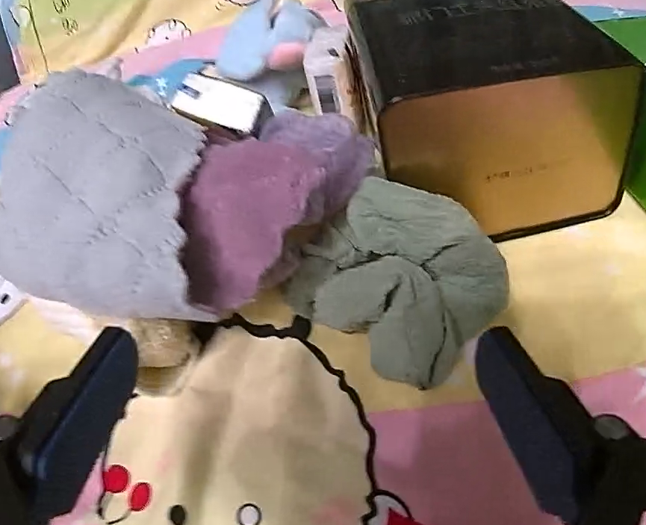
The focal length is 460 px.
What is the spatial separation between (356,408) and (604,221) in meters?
0.157

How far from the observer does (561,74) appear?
0.486 feet

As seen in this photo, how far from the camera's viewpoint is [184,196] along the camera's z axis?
0.561ft

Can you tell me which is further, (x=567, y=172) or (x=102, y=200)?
(x=567, y=172)

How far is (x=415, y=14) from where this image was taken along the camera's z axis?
0.658 feet

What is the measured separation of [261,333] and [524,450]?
0.146 m

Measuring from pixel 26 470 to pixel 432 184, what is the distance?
0.570ft

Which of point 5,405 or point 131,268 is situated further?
point 5,405

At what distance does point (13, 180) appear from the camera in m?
0.185

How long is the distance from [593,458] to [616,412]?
111 millimetres

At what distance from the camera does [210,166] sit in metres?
0.181

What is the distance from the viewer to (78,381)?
8.0 cm

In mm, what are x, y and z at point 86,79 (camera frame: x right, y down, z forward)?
(-125, -93, 204)

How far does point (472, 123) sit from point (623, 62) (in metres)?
0.075

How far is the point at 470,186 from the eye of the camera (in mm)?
190

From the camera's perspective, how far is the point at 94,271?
5.83 inches

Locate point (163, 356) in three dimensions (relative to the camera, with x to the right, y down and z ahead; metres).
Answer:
(-0.066, 0.041, 0.182)

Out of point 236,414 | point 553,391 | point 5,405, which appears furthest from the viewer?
point 5,405

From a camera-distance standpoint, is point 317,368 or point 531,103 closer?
point 531,103

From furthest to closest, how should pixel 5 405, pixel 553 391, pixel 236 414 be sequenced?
1. pixel 5 405
2. pixel 236 414
3. pixel 553 391

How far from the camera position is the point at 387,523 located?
14.5 centimetres

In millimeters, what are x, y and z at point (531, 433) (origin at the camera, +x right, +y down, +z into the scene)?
(41, 35, 80)

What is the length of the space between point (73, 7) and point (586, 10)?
0.644 metres
